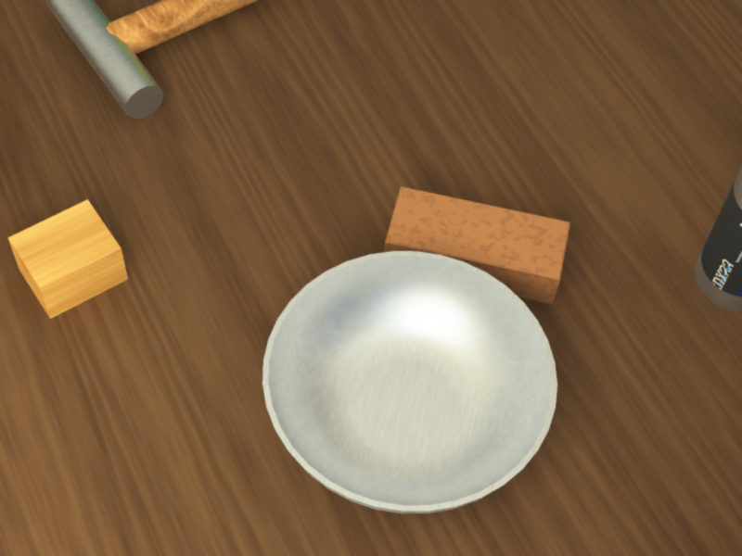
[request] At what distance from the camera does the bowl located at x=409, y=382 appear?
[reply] 70.0 cm
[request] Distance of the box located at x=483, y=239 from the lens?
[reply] 72.5 cm
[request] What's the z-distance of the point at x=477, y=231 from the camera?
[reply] 72.8 cm
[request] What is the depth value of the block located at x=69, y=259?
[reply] 70.2 cm
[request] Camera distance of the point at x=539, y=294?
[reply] 72.9 cm
